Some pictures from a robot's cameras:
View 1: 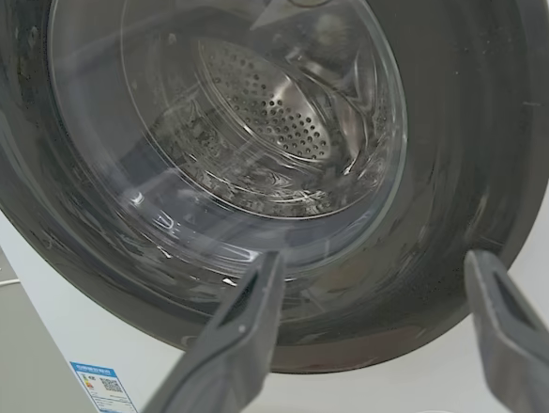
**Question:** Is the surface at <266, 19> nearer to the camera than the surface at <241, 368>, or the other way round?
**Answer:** The surface at <241, 368> is nearer.

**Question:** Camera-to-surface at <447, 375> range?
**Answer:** Roughly 46 cm.

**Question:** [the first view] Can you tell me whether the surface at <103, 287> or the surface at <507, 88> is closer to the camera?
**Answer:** the surface at <507, 88>

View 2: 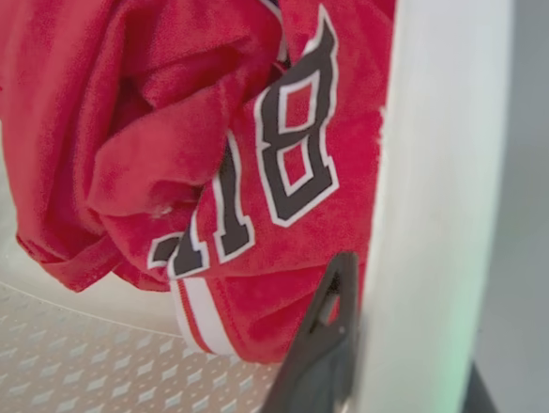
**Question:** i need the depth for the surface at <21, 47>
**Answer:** Looks like 17 cm.

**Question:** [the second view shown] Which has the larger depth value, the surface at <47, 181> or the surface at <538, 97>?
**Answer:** My answer is the surface at <538, 97>.

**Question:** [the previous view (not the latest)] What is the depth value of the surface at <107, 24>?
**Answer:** It's 42 cm away.

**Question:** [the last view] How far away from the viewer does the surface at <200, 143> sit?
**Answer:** It's 16 cm away.

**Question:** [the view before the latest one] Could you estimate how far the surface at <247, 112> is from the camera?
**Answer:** 44 cm or so.

